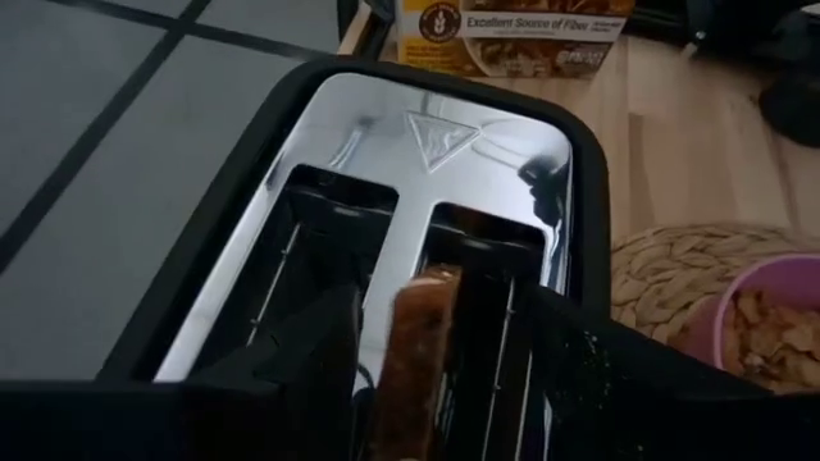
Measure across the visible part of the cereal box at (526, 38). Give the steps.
Physical span ≈ 19.8 cm
Opposite edges: (399, 38), (615, 38)
Apparent span = 615 - 399 = 216 px
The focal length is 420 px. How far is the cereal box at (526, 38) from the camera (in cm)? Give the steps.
Depth = focal length * physical span / apparent span = 420 * 19.8 / 216 = 38.5 cm
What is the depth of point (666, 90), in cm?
41.2
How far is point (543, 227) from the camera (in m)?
0.12
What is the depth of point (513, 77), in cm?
40.6
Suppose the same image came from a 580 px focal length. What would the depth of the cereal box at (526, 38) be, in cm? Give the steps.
Depth = focal length * physical span / apparent span = 580 * 19.8 / 216 = 53.2 cm
